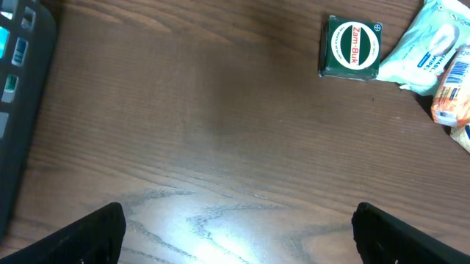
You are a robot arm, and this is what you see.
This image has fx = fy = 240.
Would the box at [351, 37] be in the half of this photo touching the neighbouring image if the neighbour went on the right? yes
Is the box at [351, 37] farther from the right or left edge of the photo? left
